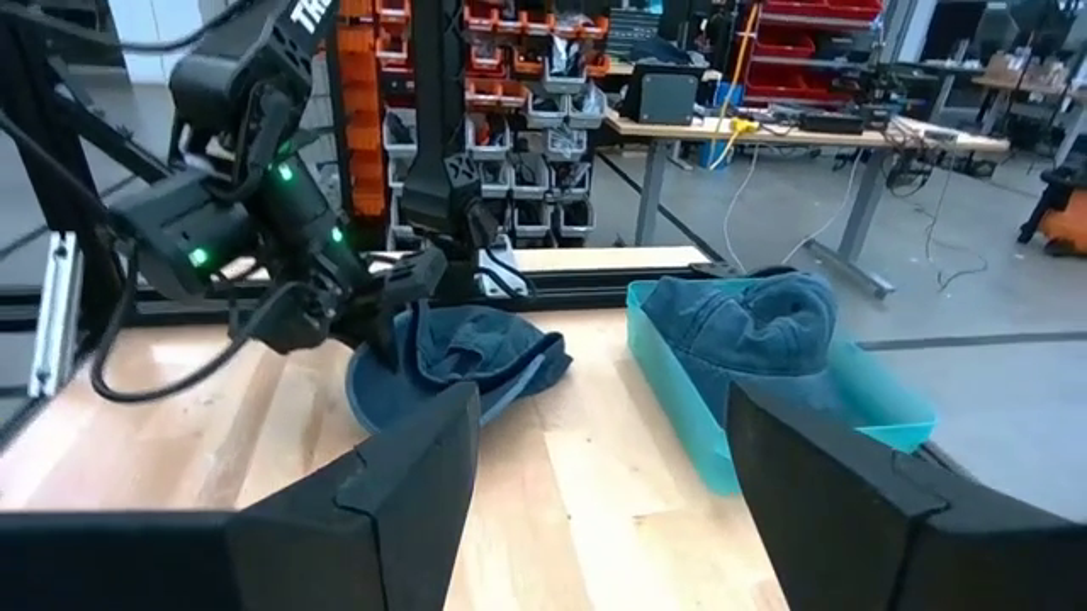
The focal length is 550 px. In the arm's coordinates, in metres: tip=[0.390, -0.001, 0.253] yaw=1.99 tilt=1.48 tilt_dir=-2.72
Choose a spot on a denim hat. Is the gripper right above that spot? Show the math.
Denim hat: pixel (478, 345)
Going straight down, the gripper lands: below the picture
Error right in the picture ~ -0.073 m
Error up in the picture ~ 0.388 m
Picture right, in the arm's axes = (cos(yaw), sin(yaw)) = (cos(1.99), sin(1.99)) = (-0.407, 0.913)
Picture up, in the arm's axes = (-sin(yaw), cos(yaw)) = (-0.913, -0.407)
Move = error right * picture right + error up * picture up = -0.073 * (-0.407, 0.913) + 0.388 * (-0.913, -0.407) = (-0.325, -0.225) m
Goal = tip + move = (0.390, -0.001) + (-0.325, -0.225) = (0.065, -0.226) m
Distance to move = sqrt((-0.325)**2 + (-0.225)**2) = 0.395 m
Lined up (within 0.02 m)? 0.395 >= 0.02, so no
